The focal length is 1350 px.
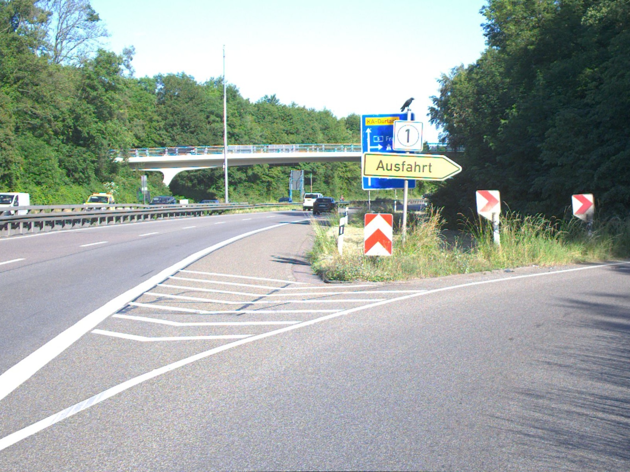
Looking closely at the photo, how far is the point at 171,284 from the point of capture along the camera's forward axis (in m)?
22.9

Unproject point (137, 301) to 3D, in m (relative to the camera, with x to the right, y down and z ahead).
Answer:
(-2.47, 0.91, 18.77)

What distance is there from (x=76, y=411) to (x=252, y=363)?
3219 mm

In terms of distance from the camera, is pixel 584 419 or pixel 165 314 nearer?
pixel 584 419

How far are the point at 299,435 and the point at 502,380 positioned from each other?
3585mm

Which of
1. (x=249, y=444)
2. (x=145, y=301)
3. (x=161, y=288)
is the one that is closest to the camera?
(x=249, y=444)

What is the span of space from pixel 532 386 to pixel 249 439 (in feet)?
12.7

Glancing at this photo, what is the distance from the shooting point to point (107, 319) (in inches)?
640

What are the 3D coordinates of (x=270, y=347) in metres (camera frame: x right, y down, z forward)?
(-0.46, 1.14, 13.94)

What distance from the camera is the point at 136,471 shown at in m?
7.66

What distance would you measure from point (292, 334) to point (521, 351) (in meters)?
2.60

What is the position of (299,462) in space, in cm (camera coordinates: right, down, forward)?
(-9, 136, 816)

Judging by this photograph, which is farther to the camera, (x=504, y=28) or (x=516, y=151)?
(x=504, y=28)

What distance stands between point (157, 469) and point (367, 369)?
4948 mm

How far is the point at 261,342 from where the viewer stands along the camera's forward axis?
14.3 meters

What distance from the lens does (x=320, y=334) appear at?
50.3ft

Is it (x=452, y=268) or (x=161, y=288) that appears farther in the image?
(x=452, y=268)

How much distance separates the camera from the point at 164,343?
14.0 m

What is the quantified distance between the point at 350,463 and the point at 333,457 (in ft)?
0.70

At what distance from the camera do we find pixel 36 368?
11.8 meters

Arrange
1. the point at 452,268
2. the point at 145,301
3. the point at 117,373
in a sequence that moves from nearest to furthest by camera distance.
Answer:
the point at 117,373
the point at 145,301
the point at 452,268

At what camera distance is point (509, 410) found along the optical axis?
10.4 metres

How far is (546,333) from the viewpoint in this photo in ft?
54.1
